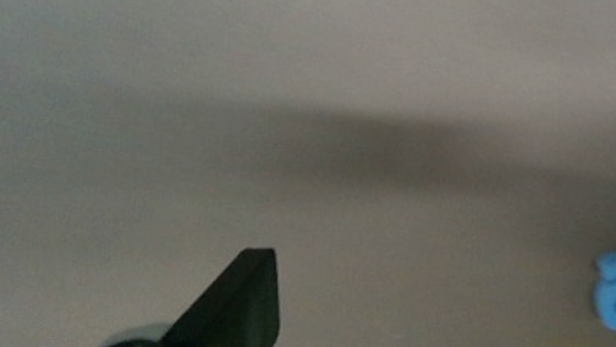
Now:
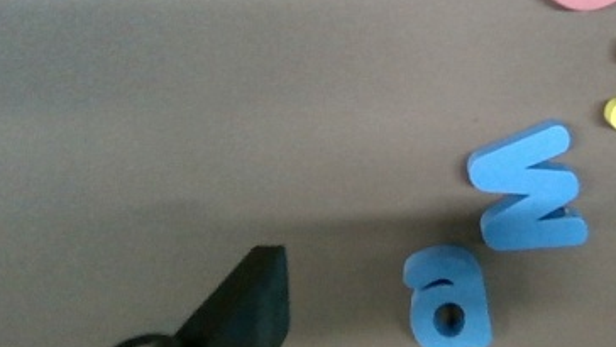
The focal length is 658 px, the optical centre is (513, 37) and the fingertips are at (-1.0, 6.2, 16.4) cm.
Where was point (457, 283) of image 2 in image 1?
out of view
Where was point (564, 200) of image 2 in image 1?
out of view
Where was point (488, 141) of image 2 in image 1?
out of view
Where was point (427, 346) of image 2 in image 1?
[606, 322]
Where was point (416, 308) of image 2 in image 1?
[604, 294]
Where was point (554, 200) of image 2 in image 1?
out of view
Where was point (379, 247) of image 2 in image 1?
[581, 244]
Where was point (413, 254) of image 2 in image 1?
[607, 254]
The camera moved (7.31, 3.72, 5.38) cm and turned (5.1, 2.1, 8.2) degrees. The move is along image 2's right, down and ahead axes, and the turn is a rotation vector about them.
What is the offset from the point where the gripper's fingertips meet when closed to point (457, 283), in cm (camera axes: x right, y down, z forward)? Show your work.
Match in image 1: out of view, so can't triangulate
Estimated depth ≈ 19.8 cm
Right of the camera = (x − centre x) × depth / focal length = (457 − 513) × 19.8 / 658 = -1.7 cm
Down from the camera = (y − centre y) × depth / focal length = (283 − 37) × 19.8 / 658 = 7.4 cm
Offset = (right, down, depth) − fingertips = (-1.7, 7.4, 19.8) − (-1.0, 6.2, 16.4) = (-0.7, 1.2, 3.4) cm
If I closed now, would that point be between the fingertips? no
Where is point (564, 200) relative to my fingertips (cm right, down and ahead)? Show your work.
Match in image 1: out of view, so can't triangulate
Estimated depth ≈ 19.8 cm
Right of the camera = (x − centre x) × depth / focal length = (564 − 513) × 19.8 / 658 = 1.5 cm
Down from the camera = (y − centre y) × depth / focal length = (200 − 37) × 19.8 / 658 = 4.9 cm
Offset = (right, down, depth) − fingertips = (1.5, 4.9, 19.8) − (-1.0, 6.2, 16.4) = (2.5, -1.3, 3.4) cm
If I closed now, would that point be between the fingertips? no
